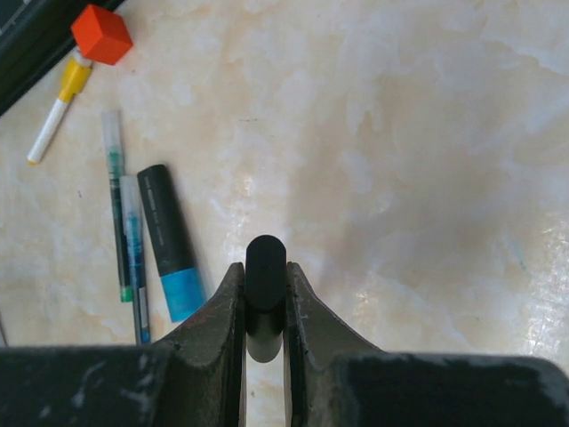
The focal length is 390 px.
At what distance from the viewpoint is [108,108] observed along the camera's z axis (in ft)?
0.94

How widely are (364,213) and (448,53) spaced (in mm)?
85

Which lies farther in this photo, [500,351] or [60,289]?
[60,289]

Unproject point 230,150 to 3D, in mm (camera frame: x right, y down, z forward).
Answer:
(-34, -39, 240)

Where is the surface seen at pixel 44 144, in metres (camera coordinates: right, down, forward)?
(-0.202, -0.058, 0.319)

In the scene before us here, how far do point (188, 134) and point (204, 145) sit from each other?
0.01 m

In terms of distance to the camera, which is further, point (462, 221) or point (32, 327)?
point (32, 327)

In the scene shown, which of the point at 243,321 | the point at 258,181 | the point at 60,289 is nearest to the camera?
the point at 243,321

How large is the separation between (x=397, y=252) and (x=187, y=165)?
0.15 meters

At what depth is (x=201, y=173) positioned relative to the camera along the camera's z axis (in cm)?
25.2

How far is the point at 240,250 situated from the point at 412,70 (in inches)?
5.54

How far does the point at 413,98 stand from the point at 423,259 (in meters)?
0.08

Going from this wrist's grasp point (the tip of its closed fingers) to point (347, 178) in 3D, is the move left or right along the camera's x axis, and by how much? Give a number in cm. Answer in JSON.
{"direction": "right", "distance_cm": 4.0}

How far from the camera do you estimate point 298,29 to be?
0.699 feet

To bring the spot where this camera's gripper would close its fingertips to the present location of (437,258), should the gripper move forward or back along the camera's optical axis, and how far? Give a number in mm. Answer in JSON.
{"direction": "forward", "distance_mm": 41}

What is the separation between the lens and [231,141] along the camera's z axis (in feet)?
0.79

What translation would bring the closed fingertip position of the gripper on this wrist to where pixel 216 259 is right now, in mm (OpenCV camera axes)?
(-39, 9, 104)

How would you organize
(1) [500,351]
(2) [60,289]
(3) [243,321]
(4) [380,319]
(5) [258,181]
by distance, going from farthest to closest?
1. (2) [60,289]
2. (5) [258,181]
3. (4) [380,319]
4. (1) [500,351]
5. (3) [243,321]

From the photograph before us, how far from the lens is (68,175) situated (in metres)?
0.32

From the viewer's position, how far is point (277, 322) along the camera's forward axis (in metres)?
0.12

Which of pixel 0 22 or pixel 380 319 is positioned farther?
pixel 0 22

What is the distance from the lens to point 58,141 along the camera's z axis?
1.044 feet

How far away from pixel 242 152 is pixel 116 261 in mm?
143

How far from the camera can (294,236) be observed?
8.85 inches

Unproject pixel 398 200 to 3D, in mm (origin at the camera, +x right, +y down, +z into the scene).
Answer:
(58, -7, 196)

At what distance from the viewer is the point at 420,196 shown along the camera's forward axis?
0.19m

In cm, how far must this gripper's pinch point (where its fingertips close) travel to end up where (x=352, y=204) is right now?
7.7
